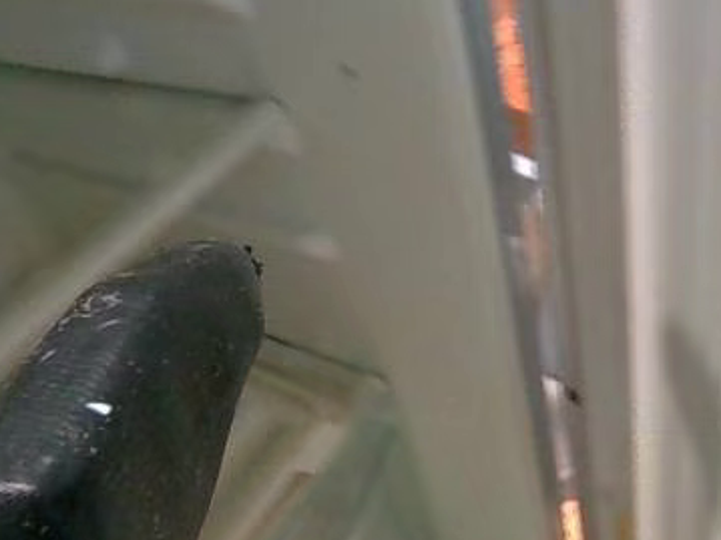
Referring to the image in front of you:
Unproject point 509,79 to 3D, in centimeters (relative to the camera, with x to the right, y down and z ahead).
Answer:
(5.1, -6.5, 26.9)

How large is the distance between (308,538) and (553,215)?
0.220m

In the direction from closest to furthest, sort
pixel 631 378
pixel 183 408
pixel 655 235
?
pixel 183 408 → pixel 655 235 → pixel 631 378

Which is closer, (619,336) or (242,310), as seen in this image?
(242,310)

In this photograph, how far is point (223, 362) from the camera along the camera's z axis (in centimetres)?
9.3

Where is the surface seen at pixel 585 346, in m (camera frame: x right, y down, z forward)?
(0.095, 0.032, 0.336)

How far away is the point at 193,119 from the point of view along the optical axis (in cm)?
35.3

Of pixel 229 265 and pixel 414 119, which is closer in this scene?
pixel 229 265

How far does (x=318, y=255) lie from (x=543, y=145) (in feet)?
0.472

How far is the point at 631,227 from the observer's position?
273mm

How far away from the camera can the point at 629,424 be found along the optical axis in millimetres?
360

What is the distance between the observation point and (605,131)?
250 mm

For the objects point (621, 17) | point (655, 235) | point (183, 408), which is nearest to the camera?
point (183, 408)

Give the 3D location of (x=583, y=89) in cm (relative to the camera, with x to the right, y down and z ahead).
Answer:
(7.0, -5.7, 24.4)

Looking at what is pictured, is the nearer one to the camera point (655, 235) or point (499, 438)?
point (655, 235)

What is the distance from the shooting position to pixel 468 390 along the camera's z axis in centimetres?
40.2

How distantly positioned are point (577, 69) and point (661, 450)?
0.193m

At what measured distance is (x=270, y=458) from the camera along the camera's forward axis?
39.3 cm

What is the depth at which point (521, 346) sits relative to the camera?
362 millimetres

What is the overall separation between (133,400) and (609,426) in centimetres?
33.2

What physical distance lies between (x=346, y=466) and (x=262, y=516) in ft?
0.184

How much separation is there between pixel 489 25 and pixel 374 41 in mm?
42

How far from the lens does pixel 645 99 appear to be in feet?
0.771
